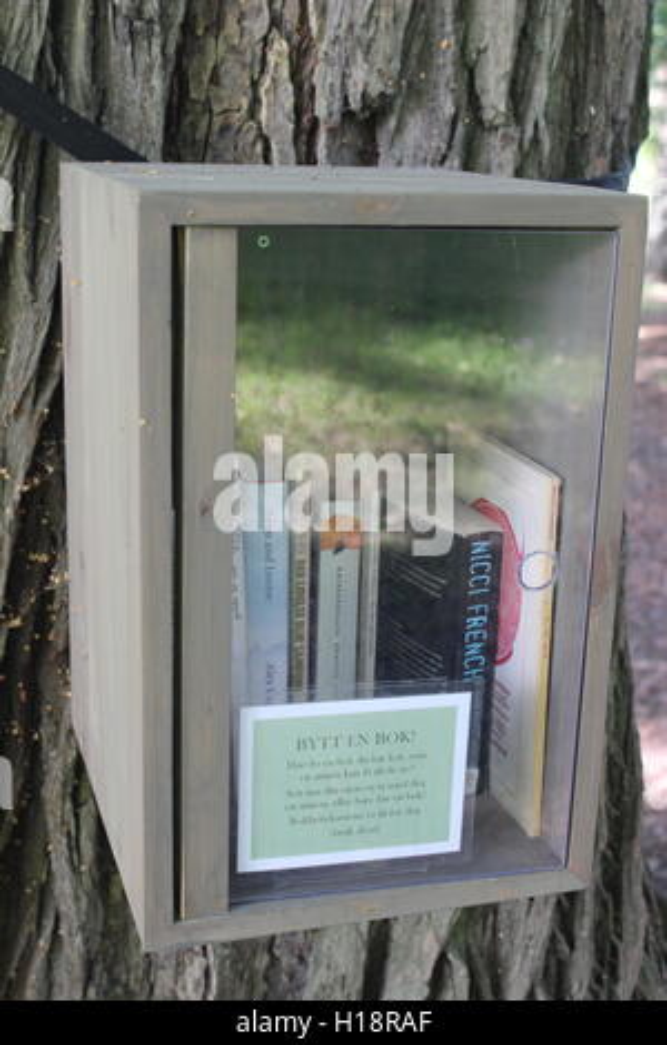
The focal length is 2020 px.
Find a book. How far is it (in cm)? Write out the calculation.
Position in the image: (519, 614)
Edges: (510, 450), (528, 832)
Size in the image = sqrt((528 - 510)^2 + (832 - 450)^2) = 382 px
Physical size ≈ 25.7 cm
Depth = focal length * physical size / size in the image = 2020 * 25.7 / 382 = 135.9 cm
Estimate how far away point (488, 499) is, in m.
1.389
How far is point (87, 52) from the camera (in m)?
1.457
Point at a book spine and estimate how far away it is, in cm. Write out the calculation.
Position in the image: (479, 632)
Edges: (479, 534), (479, 788)
Size in the image = 788 - 534 = 254 px
Physical size ≈ 17.0 cm
Depth = focal length * physical size / size in the image = 2020 * 17.0 / 254 = 135.2 cm
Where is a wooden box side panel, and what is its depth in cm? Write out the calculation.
Position in the image: (103, 508)
Edges: (96, 181), (136, 914)
Size in the image = sqrt((136 - 96)^2 + (914 - 181)^2) = 734 px
Physical size ≈ 47.4 cm
Depth = focal length * physical size / size in the image = 2020 * 47.4 / 734 = 130.4 cm
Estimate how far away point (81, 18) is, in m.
1.457
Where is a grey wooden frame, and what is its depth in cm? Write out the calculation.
Position in the image: (170, 532)
Edges: (210, 939), (276, 172)
Size in the image = sqrt((276 - 210)^2 + (939 - 172)^2) = 770 px
Physical size ≈ 47.0 cm
Depth = focal length * physical size / size in the image = 2020 * 47.0 / 770 = 123.3 cm
